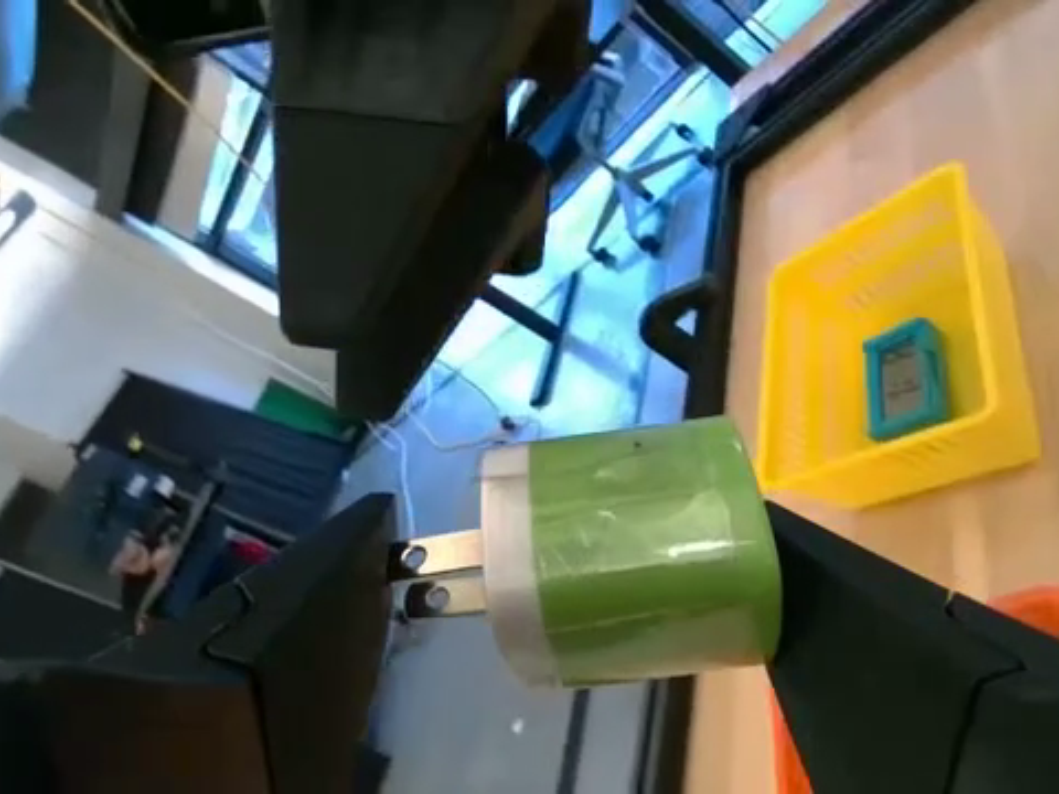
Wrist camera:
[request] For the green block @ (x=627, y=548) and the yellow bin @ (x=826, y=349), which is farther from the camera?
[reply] Looking at the green block @ (x=627, y=548) and the yellow bin @ (x=826, y=349), the one further back is the yellow bin.
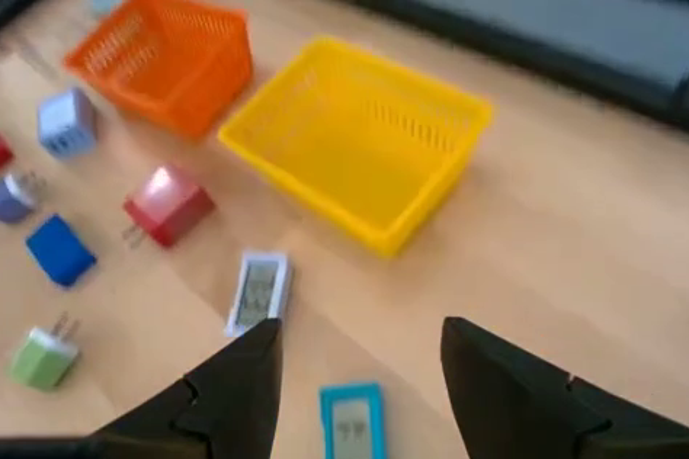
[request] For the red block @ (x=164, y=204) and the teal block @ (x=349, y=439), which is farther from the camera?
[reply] Looking at the red block @ (x=164, y=204) and the teal block @ (x=349, y=439), the one further back is the red block.
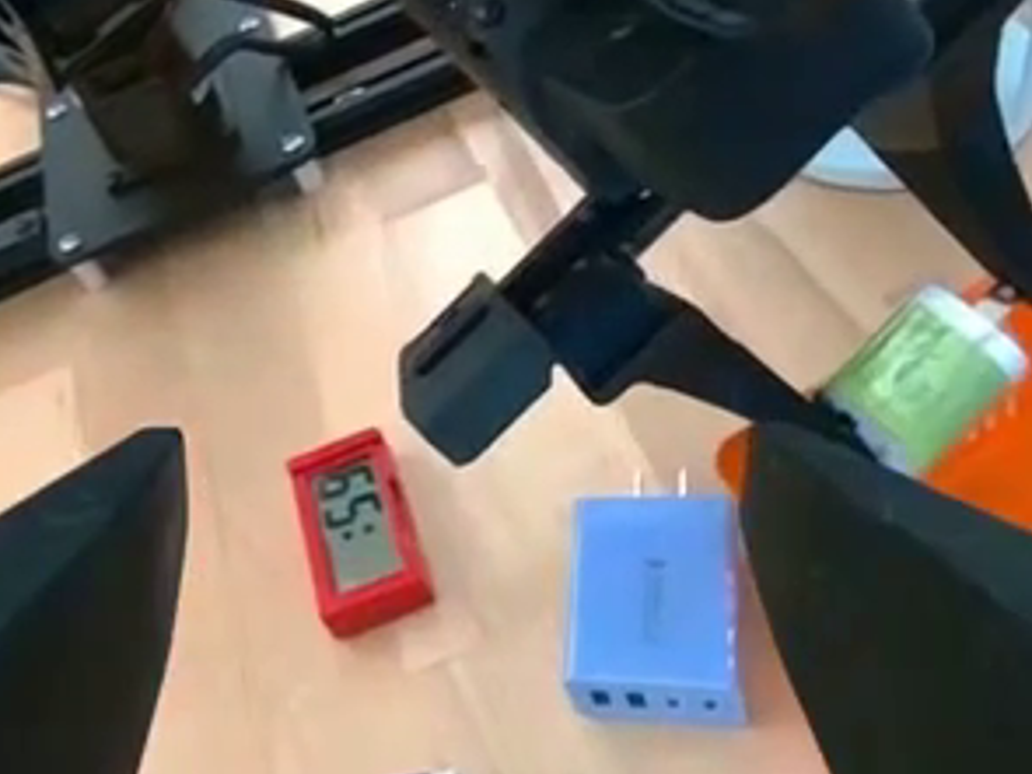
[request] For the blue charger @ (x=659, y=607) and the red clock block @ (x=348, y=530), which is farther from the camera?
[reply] Looking at the blue charger @ (x=659, y=607) and the red clock block @ (x=348, y=530), the one further back is the red clock block.
